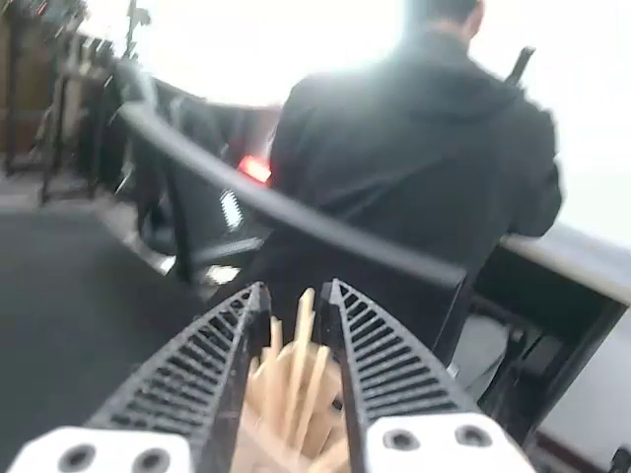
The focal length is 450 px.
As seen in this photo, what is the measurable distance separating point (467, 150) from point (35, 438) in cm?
55.0

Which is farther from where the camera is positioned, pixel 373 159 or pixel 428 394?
pixel 373 159

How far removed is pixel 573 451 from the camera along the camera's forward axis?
142.0 centimetres

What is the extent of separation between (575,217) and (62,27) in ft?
5.802

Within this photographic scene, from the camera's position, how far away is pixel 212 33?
1724 mm

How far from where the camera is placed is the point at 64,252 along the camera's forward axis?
0.541m

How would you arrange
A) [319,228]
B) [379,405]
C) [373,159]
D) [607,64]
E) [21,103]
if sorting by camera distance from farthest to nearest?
1. [21,103]
2. [607,64]
3. [373,159]
4. [319,228]
5. [379,405]

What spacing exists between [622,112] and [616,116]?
1.8 cm

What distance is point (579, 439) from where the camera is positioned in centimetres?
140.7

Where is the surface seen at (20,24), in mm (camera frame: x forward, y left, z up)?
(1452, 942, 671)

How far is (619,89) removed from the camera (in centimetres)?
130.3

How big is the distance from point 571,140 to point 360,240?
1269mm

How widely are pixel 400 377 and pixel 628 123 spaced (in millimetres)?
1551

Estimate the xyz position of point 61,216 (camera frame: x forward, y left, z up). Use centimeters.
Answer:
(60.9, 33.5, 1.9)

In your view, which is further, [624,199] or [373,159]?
[624,199]

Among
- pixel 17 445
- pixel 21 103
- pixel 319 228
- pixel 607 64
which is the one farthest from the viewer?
pixel 21 103

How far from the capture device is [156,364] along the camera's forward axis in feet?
0.318

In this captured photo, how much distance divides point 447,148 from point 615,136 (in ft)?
3.448

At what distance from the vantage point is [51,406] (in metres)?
0.358

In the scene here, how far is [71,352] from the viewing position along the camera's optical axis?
41.3 centimetres

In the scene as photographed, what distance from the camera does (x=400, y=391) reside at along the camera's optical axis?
0.090 meters

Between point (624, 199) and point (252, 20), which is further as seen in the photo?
point (252, 20)

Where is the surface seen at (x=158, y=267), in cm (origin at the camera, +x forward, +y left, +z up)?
(57.2, 19.3, -4.8)
